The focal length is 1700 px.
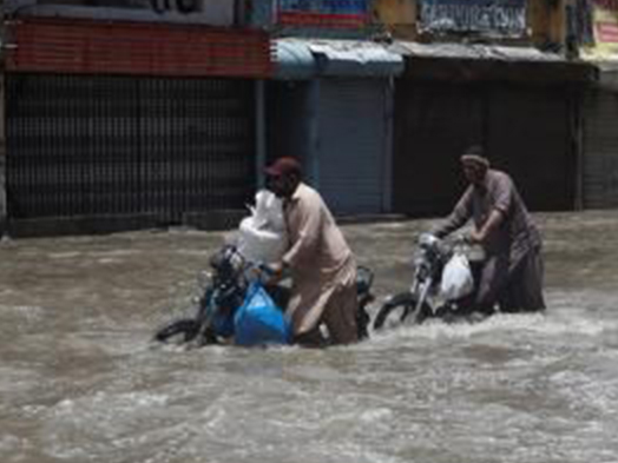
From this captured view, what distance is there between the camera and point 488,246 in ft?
40.1

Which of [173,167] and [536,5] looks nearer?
[173,167]

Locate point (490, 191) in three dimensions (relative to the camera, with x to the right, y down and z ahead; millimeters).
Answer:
(1296, -287, 12166)

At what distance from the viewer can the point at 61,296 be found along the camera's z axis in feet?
51.6

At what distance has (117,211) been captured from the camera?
24.3m

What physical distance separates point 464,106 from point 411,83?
5.24 feet

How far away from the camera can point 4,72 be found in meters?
22.6

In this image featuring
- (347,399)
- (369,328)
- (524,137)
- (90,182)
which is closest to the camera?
(347,399)

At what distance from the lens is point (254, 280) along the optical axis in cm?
1099

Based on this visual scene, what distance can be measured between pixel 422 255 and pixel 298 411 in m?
3.44

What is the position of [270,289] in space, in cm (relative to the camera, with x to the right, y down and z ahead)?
(-25, 38, 1113)

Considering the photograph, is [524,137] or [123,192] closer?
[123,192]

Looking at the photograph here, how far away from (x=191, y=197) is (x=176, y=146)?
2.70 feet

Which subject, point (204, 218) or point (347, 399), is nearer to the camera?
point (347, 399)

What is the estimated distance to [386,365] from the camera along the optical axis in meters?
10.9

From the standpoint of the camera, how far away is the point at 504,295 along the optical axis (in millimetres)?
12497

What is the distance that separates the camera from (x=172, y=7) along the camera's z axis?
2516 centimetres

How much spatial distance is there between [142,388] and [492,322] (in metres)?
3.42

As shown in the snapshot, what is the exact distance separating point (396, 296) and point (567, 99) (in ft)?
66.0

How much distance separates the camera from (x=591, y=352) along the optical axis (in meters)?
11.5

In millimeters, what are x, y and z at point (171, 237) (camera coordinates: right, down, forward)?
(-1900, 82, 23528)

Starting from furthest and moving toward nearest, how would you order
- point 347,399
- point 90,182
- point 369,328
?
point 90,182
point 369,328
point 347,399

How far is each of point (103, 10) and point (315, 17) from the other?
411 cm
